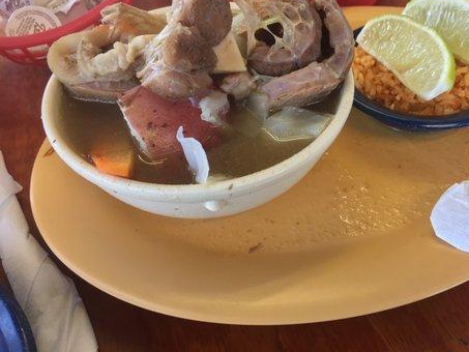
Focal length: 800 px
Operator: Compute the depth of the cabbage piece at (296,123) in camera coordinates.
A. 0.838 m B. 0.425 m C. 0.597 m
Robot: B. 0.425 m
